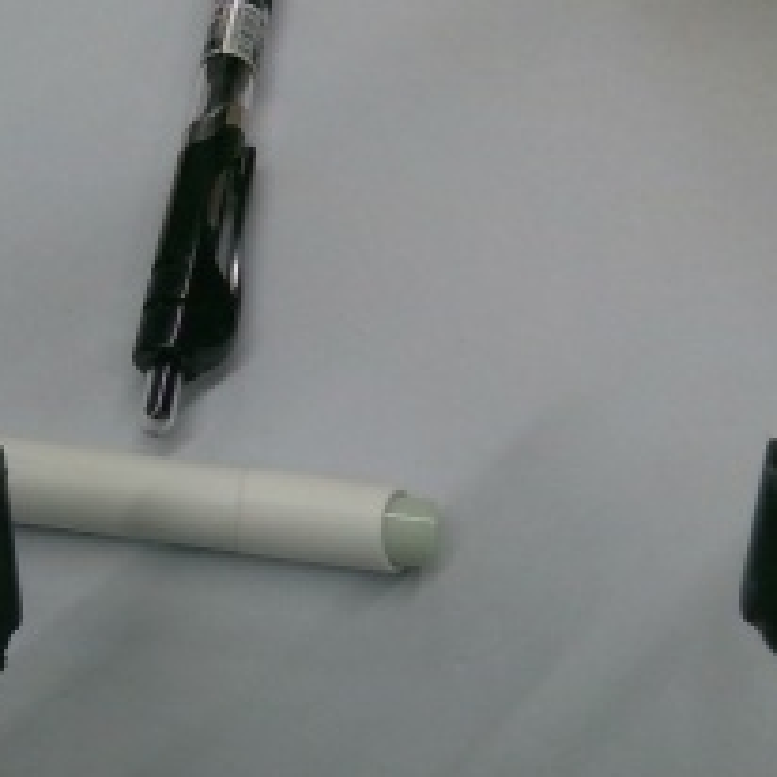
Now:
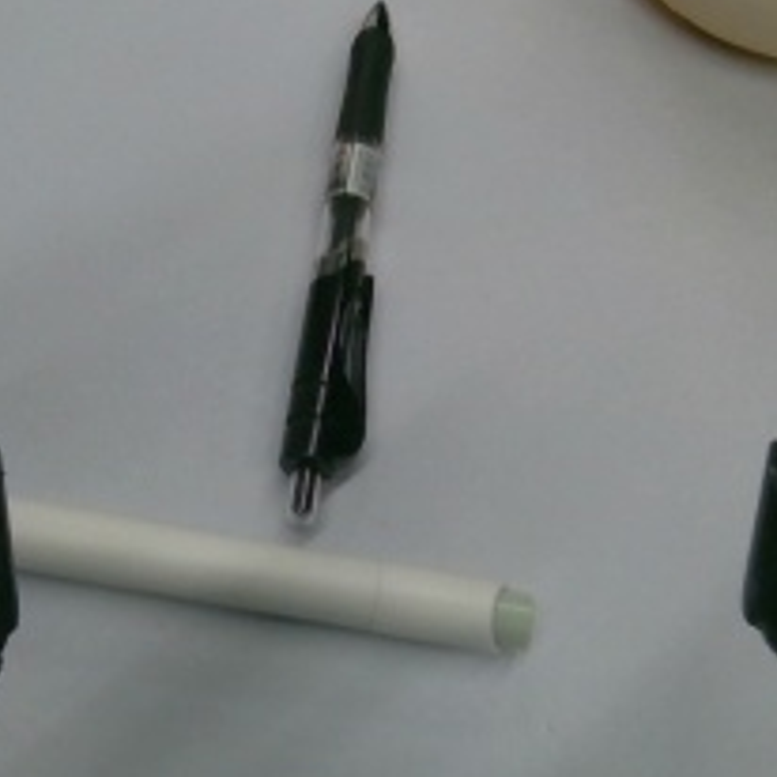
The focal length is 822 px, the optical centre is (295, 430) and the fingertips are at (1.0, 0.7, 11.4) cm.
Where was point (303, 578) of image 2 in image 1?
[154, 494]
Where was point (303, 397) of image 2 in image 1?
[165, 281]
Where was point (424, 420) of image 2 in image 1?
[313, 308]
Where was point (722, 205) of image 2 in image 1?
[671, 59]
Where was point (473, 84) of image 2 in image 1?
out of view
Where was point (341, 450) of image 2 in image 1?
[207, 342]
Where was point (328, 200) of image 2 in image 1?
[204, 61]
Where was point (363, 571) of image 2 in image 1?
[224, 481]
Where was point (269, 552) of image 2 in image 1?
[117, 464]
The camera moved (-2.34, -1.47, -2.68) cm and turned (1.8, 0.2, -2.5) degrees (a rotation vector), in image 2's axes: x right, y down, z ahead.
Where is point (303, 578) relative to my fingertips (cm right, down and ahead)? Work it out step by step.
Match in image 1: (154, 494)
Lens distortion: small
Without the rotation = (154, 494) rotated by (-1.8, -0.2, 2.5) degrees = (147, 514)
Shift in x = 147 - 303 = -156 px
Pixels from centre = 147 - 295 = -148 px
Depth = (focal length * move right - pixels from centre * move ahead) / shift = (822 * (-2.34) - (-148) * (-2.68)) / (-156) = (-1923.48 - 396.64) / (-156) = -2320.12 / (-156) = 14.9 cm
Right of the camera = (x - centre x) * depth / focal length = (303 - 295) * 14.9 / 822 = 0.1 cm
Down from the camera = (y - centre y) * depth / focal length = (578 - 430) * 14.9 / 822 = 2.7 cm
From the fingertips = (right, down, depth) - fingertips = (0.1, 2.7, 14.9) - (1.0, 0.7, 11.4) = (-0.9, 2.0, 3.5) cm
If I closed now, would that point be between the fingertips? no
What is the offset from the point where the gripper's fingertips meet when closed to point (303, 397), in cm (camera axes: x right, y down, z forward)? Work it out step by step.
Match in image 1: (165, 281)
Lens distortion: small
Without the rotation = (165, 281) rotated by (-1.8, -0.2, 2.5) degrees = (169, 302)
Shift in x = 169 - 303 = -134 px
Pixels from centre = 169 - 295 = -126 px
Depth = (focal length * move right - pixels from centre * move ahead) / shift = (822 * (-2.34) - (-126) * (-2.68)) / (-134) = (-1923.48 - 337.68) / (-134) = -2261.16 / (-134) = 16.9 cm
Right of the camera = (x - centre x) * depth / focal length = (303 - 295) * 16.9 / 822 = 0.2 cm
Down from the camera = (y - centre y) * depth / focal length = (397 - 430) * 16.9 / 822 = -0.7 cm
From the fingertips = (right, down, depth) - fingertips = (0.2, -0.7, 16.9) - (1.0, 0.7, 11.4) = (-0.8, -1.4, 5.5) cm
If I closed now, would that point be between the fingertips? no
